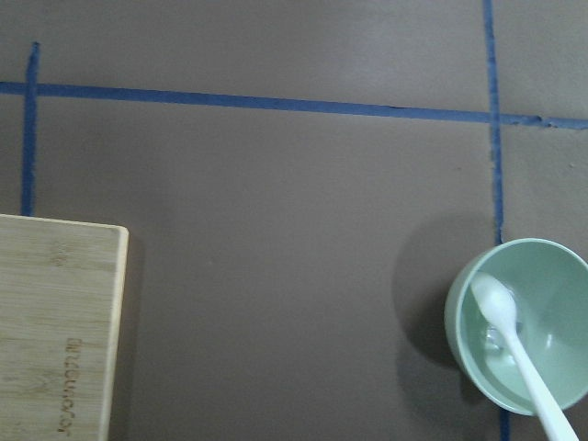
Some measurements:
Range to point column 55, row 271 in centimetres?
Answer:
About 31.8 centimeters
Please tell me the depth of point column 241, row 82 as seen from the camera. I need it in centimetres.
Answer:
About 36.5 centimeters
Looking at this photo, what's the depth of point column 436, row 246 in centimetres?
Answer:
About 38.4 centimeters
